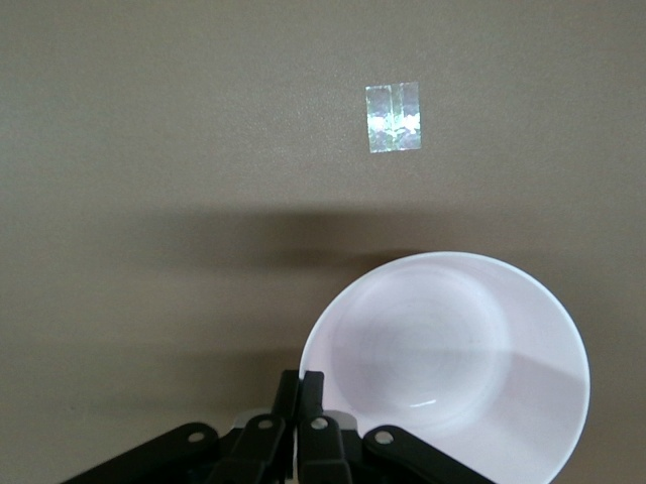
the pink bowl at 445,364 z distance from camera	8.0 inches.
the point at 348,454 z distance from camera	4.3 inches.
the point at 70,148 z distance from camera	7.4 inches.
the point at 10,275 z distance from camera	7.9 inches.
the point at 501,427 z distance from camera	7.0 inches.
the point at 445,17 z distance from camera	6.8 inches.
